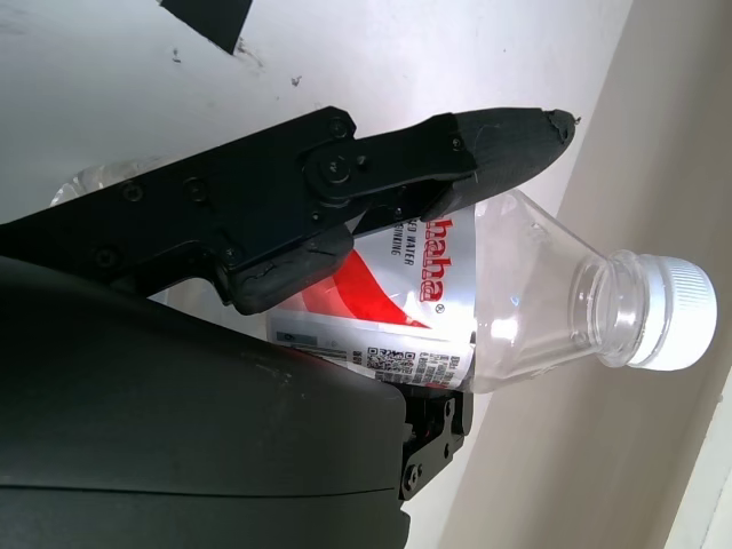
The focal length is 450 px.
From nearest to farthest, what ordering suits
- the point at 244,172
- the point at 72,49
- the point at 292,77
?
the point at 244,172 < the point at 72,49 < the point at 292,77

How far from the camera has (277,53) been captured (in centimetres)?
18.5

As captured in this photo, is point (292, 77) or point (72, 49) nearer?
point (72, 49)

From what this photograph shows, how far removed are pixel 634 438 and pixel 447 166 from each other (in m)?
0.63

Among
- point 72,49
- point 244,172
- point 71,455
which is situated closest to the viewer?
point 71,455

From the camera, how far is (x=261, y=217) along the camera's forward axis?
0.240 ft

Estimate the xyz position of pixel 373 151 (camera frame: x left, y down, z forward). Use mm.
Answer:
(0, -22, 80)

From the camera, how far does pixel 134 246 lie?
0.07 metres

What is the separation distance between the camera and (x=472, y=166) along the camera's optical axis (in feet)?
0.28

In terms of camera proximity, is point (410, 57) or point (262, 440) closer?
point (262, 440)

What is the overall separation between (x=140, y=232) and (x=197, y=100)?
11.6cm

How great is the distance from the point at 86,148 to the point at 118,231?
0.10m

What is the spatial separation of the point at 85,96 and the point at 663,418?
0.67 meters

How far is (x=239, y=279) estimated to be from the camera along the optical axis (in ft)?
0.24

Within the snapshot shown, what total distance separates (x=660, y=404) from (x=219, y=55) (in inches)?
25.02

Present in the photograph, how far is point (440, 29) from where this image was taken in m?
0.28

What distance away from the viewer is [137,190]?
0.07m

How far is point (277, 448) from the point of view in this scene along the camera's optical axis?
2.65 inches

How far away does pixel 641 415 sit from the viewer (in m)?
0.58

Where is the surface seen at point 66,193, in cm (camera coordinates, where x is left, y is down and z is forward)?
(9.6, -2.5, 13.8)

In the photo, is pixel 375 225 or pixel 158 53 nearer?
pixel 375 225

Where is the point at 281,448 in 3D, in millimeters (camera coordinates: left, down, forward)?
(14, 26, 68)

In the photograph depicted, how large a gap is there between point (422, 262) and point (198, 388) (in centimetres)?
5.7
